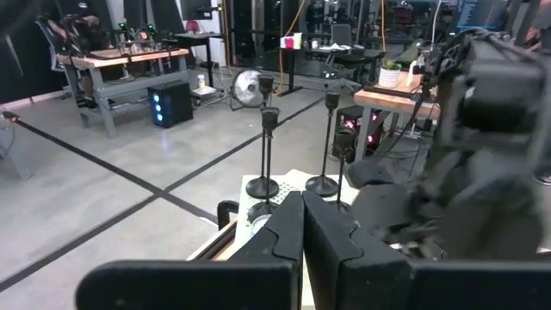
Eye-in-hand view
Prompt: Not the pixel distance, the real one: how far is point x=250, y=145 from point x=27, y=244?
A: 1761 centimetres
B: 405 centimetres
C: 845 centimetres
D: 194 centimetres
Response: D

Prompt: I need to know which of point x=27, y=244 and point x=101, y=123 is farther from the camera.
A: point x=101, y=123
B: point x=27, y=244
Response: A

Prompt: how far away is point x=101, y=123 from point x=27, y=164
A: 25 centimetres
B: 68 centimetres
C: 41 centimetres
D: 110 centimetres
Response: D

